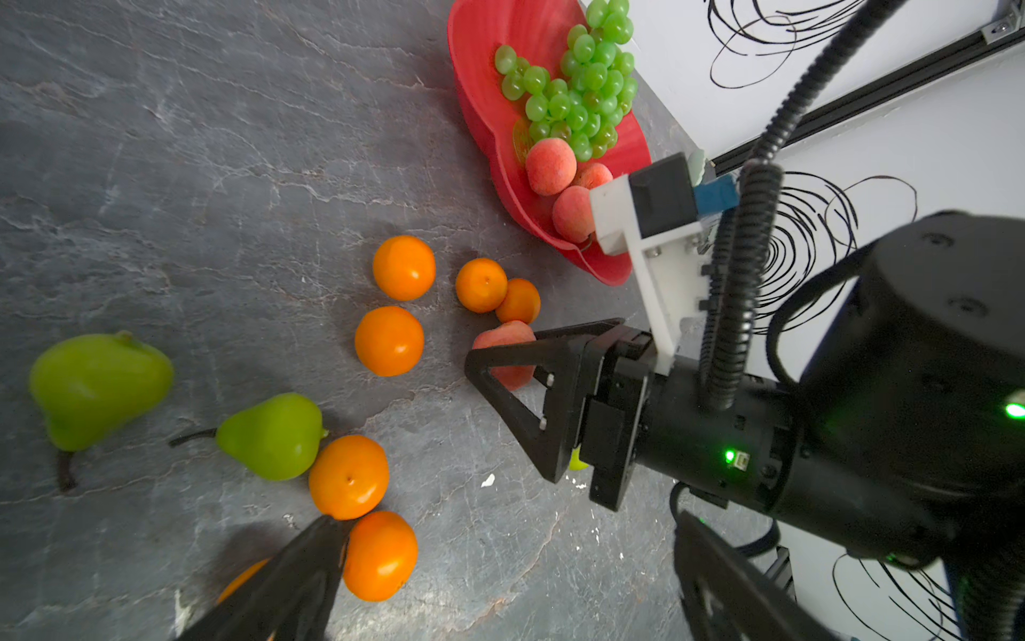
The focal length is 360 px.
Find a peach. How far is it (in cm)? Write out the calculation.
Pixel: (550, 158)
Opposite edges: (526, 169), (576, 164)
Span in the image = sqrt((576 - 526)**2 + (169 - 164)**2) = 50 px
Real span ~ 4.0 cm
Distance = focal length * real span / span in the image = 360 * 4.0 / 50 = 28.8 cm
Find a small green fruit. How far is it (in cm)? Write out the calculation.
Pixel: (272, 437)
Opposite edges: (258, 404), (291, 478)
Span in the image = sqrt((291 - 258)**2 + (478 - 404)**2) = 81 px
Real span ~ 2.9 cm
Distance = focal length * real span / span in the image = 360 * 2.9 / 81 = 12.9 cm
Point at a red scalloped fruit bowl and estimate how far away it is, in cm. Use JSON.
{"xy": [528, 25], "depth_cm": 30.7}
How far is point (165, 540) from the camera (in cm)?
12.8
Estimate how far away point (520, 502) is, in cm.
24.3
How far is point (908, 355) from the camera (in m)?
0.092
